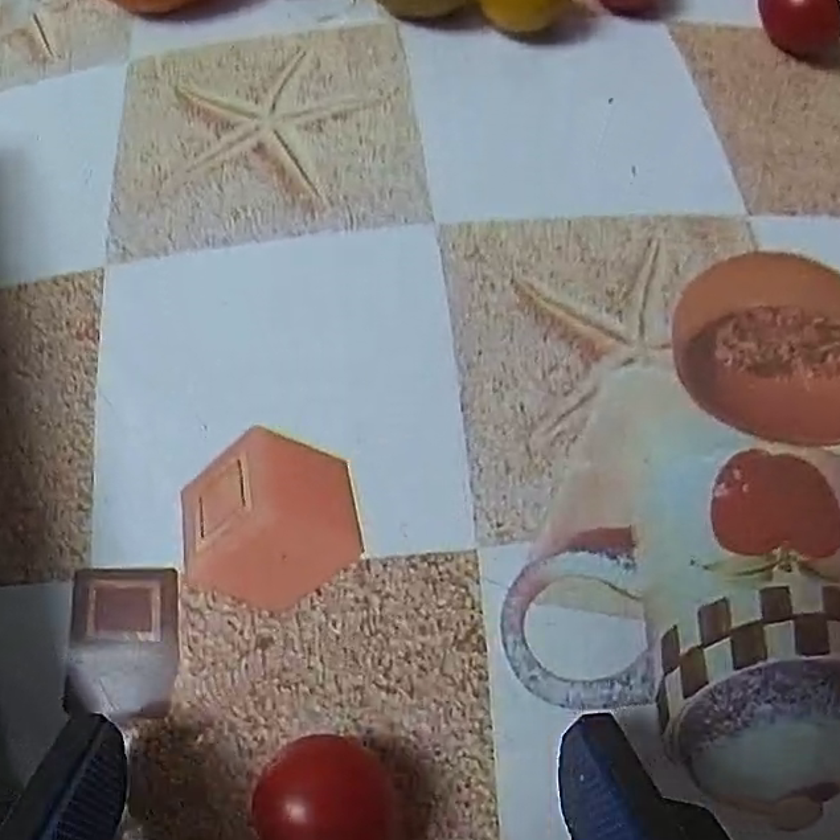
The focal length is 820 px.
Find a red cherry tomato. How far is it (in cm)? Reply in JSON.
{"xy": [322, 802], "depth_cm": 10.6}
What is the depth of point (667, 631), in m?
0.126
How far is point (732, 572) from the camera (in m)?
0.127
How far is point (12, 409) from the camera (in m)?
0.148
